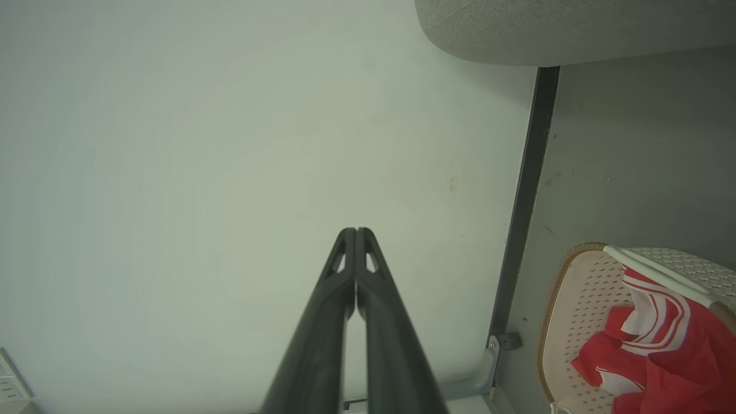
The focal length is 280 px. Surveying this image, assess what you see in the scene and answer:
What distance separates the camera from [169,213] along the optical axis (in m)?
0.546

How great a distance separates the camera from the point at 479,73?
0.521m

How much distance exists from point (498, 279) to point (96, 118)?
91.3 centimetres

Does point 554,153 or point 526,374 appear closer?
point 554,153

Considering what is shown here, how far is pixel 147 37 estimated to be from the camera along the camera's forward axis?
1.386 ft

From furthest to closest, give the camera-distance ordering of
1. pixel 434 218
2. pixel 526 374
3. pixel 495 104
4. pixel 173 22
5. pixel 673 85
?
1. pixel 526 374
2. pixel 434 218
3. pixel 495 104
4. pixel 173 22
5. pixel 673 85

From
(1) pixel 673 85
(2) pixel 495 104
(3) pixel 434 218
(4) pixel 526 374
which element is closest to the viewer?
(1) pixel 673 85

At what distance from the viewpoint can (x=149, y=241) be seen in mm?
563

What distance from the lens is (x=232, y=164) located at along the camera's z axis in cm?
52.8

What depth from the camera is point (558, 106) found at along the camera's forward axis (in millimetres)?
552

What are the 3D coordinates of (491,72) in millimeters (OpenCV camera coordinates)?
(230, -296, 524)

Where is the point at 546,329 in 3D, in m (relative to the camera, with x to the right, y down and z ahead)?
(0.291, 0.163, 0.459)

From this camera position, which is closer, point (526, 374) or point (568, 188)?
point (568, 188)

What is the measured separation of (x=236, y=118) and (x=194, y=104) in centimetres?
6.9

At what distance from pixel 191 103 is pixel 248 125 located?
96 mm

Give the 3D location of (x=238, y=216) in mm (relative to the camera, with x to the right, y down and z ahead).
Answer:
(-264, -29, 574)

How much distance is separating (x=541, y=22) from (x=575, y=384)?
0.538 metres

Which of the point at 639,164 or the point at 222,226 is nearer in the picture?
the point at 639,164

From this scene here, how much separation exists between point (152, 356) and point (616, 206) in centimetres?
103.9

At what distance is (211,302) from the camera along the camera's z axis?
0.649 m

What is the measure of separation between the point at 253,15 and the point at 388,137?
29.4 centimetres

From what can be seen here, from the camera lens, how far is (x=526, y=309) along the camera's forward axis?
72.8 centimetres

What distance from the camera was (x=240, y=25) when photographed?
0.436 m
